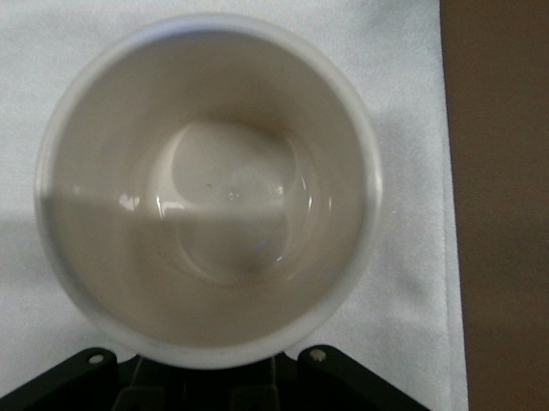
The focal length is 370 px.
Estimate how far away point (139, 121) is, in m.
0.132
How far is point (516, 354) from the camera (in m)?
0.176
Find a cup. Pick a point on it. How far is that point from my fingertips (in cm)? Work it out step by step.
Where the fingertips would meet: at (217, 320), depth ≈ 16.4 cm
Cup: at (208, 185), depth ≈ 17.3 cm
Forward = object depth - fingertip depth = 17.3 - 16.4 = 0.9 cm
Right of the fingertips ≈ -0.5 cm
Down from the fingertips ≈ -5.9 cm
Straight-line distance = √(forward² + right² + down²) = √(0.9² + (-0.5)² + (-5.9)²) = 6.0 cm
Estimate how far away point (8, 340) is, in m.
0.186
